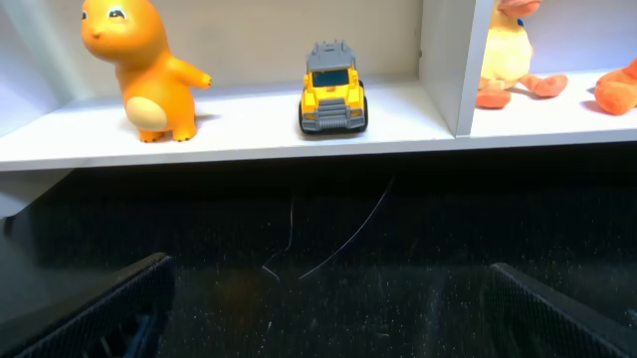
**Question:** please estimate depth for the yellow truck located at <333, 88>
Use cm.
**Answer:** 28.4 centimetres

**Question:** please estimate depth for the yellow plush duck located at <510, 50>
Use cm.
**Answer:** 31.7 centimetres

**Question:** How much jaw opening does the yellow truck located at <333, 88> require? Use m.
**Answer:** 0.055 metres

